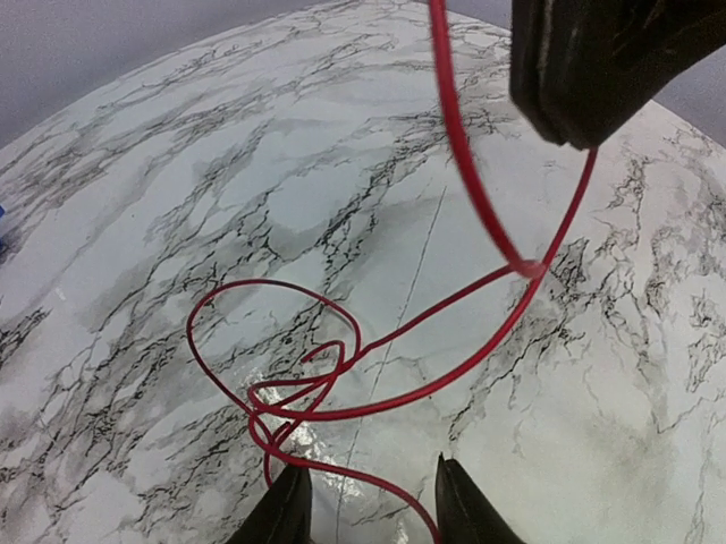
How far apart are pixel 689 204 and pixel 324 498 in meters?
0.305

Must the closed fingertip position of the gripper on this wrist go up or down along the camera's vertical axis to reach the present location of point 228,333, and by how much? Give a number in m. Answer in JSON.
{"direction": "up", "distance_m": 0.029}

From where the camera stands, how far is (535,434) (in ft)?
0.435

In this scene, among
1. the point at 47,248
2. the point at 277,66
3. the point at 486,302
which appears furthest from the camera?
the point at 277,66

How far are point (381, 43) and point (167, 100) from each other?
0.224 metres

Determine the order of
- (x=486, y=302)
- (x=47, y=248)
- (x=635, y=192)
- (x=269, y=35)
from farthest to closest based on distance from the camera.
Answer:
1. (x=269, y=35)
2. (x=635, y=192)
3. (x=47, y=248)
4. (x=486, y=302)

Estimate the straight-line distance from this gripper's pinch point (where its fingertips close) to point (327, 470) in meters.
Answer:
0.041

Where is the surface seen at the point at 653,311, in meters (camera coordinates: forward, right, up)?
(0.164, 0.150, -0.016)

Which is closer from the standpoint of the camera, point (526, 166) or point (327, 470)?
point (327, 470)

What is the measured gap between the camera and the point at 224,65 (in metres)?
0.332

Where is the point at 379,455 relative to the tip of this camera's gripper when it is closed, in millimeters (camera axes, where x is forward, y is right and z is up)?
(37, 2, -11)

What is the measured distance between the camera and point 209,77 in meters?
0.314

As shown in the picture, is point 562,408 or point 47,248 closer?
point 562,408

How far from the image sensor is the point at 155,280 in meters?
0.176

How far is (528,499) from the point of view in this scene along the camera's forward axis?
0.386ft

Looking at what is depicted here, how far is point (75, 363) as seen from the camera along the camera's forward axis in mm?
147

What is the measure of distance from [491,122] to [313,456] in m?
0.247

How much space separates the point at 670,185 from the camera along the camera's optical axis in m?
0.227

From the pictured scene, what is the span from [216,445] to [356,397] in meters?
0.059

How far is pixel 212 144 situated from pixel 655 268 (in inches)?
11.69

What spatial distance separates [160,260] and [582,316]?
0.215 metres

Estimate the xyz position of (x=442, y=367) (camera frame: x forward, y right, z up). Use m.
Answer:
(0.150, 0.029, -0.036)

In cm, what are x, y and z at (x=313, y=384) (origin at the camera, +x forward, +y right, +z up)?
(14.6, -2.2, -4.1)

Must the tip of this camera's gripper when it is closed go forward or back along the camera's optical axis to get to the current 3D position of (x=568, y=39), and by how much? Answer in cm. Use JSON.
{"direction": "back", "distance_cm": 5.0}

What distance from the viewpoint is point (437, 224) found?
0.196 meters

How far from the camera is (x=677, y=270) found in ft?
0.588
